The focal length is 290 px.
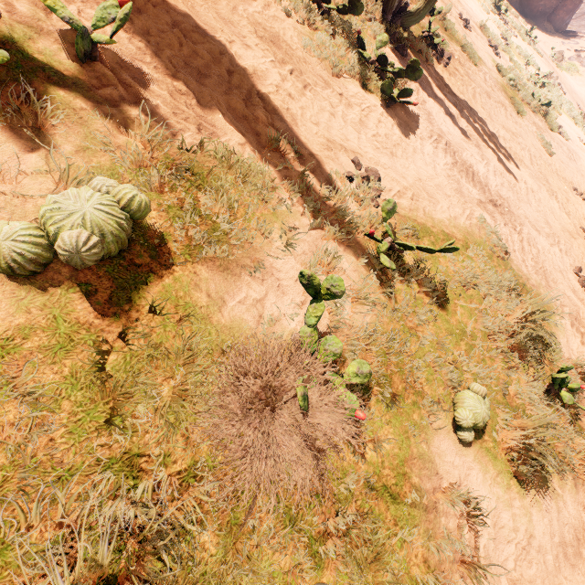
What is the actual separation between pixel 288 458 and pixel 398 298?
172cm

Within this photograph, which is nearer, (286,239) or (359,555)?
(359,555)

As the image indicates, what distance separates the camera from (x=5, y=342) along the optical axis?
1167mm

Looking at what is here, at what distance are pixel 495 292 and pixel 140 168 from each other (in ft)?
12.3

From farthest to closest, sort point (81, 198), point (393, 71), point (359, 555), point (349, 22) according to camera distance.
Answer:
point (349, 22) > point (393, 71) > point (359, 555) > point (81, 198)

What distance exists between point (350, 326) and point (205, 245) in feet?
3.96

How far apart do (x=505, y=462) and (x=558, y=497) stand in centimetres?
72

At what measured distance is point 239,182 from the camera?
2170 millimetres

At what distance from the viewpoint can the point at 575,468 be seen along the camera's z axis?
2.84 metres

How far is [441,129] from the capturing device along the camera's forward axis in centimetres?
480

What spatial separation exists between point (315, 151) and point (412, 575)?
10.9 feet

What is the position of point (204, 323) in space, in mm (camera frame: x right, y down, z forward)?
(-498, 173, 1651)

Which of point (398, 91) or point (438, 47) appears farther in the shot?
point (438, 47)

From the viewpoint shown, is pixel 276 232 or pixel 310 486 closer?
pixel 310 486

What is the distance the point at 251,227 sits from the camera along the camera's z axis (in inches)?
83.7

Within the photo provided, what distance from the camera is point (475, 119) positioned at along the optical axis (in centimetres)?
600

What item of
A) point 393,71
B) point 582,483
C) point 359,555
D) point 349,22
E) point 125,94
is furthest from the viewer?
point 349,22

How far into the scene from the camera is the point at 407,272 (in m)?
2.81

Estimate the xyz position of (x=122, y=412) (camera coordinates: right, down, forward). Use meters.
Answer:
(-0.73, 0.52, 1.26)

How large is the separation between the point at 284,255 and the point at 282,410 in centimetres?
111

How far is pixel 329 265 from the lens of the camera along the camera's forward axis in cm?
238

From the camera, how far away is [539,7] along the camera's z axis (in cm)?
1970

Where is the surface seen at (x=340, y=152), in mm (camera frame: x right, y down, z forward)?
(513, -1501, 3129)
